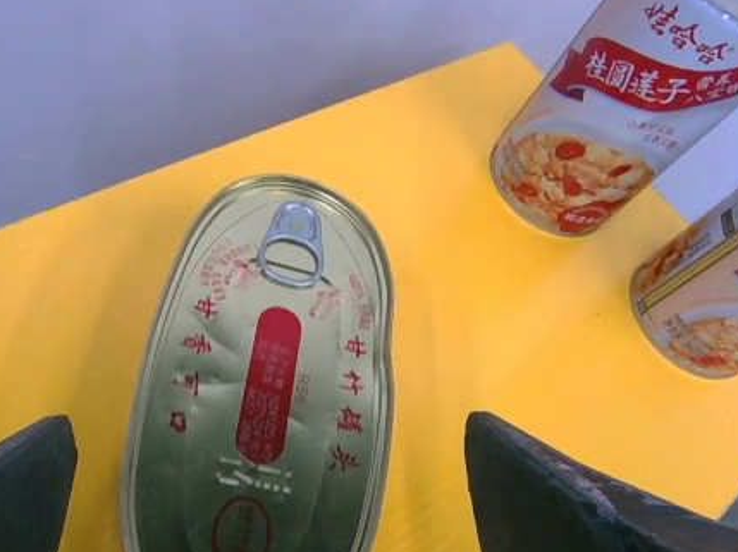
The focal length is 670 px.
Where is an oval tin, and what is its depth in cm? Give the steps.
Position in the image: (257, 453)
Edge pixels: (138, 392), (389, 438)
Size in pixels = √((389 - 138)² + (438 - 392)²) = 255 px
Real size ≈ 7.1 cm
Distance = focal length · real size / size in pixels = 670 · 7.1 / 255 = 18.7 cm
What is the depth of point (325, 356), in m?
0.202
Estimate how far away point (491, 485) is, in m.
0.130
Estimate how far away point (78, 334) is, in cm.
22.7
